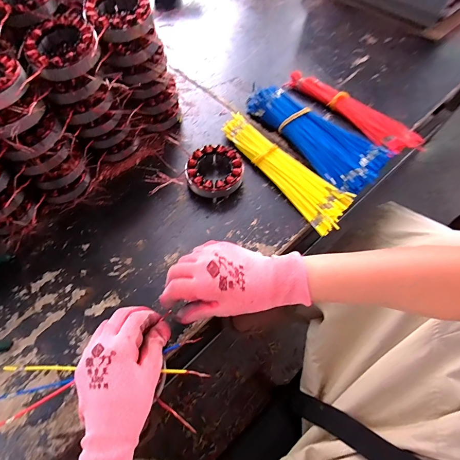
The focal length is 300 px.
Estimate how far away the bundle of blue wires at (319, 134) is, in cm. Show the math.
Edges: (246, 101), (376, 177)
True size ≈ 24.9 cm
Apparent size = √((376 − 246)² + (177 − 101)²) = 151 px
Depth = focal length × true size ÷ apparent size = 300 × 24.9 ÷ 151 = 49.5 cm
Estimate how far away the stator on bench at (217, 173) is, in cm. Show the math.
Edges: (184, 173), (243, 173)
True size ≈ 9.3 cm
Apparent size = 243 − 184 = 59 px
Depth = focal length × true size ÷ apparent size = 300 × 9.3 ÷ 59 = 47.3 cm
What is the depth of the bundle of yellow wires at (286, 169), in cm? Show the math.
Edges: (222, 128), (342, 215)
True size ≈ 23.4 cm
Apparent size = √((342 − 222)² + (215 − 128)²) = 148 px
Depth = focal length × true size ÷ apparent size = 300 × 23.4 ÷ 148 = 47.4 cm
